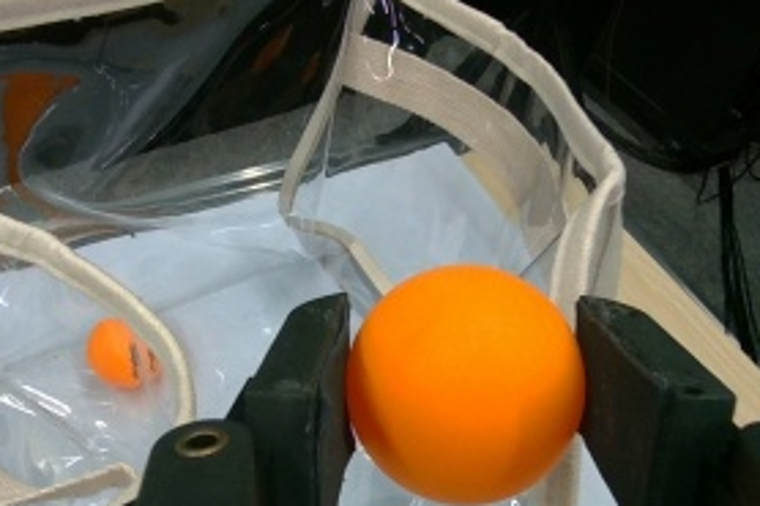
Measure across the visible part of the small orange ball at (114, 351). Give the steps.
Physical size ≈ 3.7 cm
Opposite edges: (94, 328), (141, 381)
Apparent size = √((141 − 94)² + (381 − 328)²) = 71 px
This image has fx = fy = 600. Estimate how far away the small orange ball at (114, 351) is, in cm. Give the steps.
Distance from the camera = focal length × physical size ÷ apparent size = 600 × 3.7 ÷ 71 = 31.3 cm
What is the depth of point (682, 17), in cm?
134.7
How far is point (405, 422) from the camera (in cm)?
8.2
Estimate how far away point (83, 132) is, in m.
0.24
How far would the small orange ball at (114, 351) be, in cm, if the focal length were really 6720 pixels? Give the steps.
Distance from the camera = focal length × physical size ÷ apparent size = 6720 × 3.7 ÷ 71 = 350.2 cm
